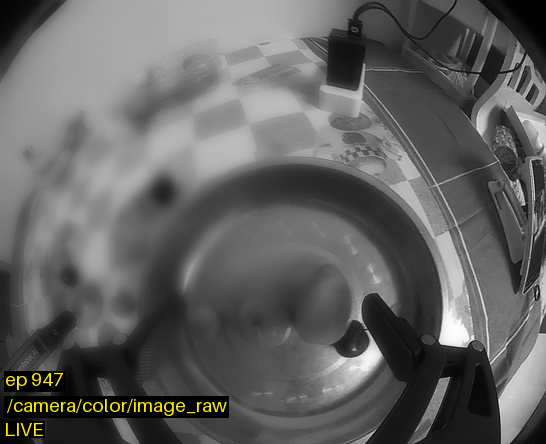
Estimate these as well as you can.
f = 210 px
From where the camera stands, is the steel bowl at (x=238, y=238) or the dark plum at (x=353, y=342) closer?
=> dark plum
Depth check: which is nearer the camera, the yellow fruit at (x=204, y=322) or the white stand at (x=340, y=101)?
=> yellow fruit
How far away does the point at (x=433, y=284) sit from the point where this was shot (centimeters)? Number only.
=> 11.6
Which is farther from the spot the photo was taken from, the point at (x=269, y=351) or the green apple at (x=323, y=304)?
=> point at (x=269, y=351)
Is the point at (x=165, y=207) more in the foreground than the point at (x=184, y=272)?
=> No
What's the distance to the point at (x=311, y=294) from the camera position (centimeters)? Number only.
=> 12.3
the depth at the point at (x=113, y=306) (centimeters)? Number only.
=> 14.9
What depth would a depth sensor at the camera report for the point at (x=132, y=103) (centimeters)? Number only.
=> 21.4
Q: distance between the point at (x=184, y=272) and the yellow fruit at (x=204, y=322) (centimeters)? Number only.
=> 4.7
